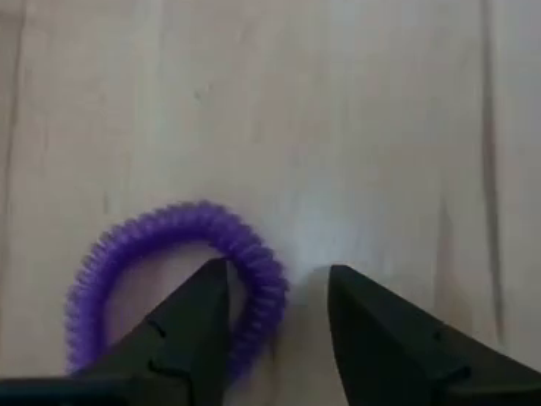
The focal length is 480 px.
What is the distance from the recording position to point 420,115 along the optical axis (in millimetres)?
125

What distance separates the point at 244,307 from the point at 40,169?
0.194 feet

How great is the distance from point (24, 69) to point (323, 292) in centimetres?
9.2

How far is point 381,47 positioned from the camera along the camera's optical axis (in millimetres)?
127

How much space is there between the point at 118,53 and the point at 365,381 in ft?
0.312

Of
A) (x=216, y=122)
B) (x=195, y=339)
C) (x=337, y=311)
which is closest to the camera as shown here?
(x=195, y=339)

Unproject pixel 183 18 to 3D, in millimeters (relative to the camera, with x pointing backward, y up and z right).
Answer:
(-122, 48, -23)

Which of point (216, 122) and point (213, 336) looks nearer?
point (213, 336)

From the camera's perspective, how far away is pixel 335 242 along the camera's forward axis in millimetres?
117

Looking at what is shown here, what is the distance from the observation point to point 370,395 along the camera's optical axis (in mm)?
83

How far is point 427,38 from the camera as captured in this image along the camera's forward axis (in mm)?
129

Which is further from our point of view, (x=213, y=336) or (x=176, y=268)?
(x=176, y=268)

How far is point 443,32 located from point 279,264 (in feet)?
0.252

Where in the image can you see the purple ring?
(172, 277)

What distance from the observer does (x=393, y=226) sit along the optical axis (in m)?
0.120

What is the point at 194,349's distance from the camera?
6.5 centimetres

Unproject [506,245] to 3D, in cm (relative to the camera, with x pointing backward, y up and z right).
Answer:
(-12.3, -1.1, 5.9)

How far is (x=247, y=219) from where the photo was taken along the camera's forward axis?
11.5 centimetres
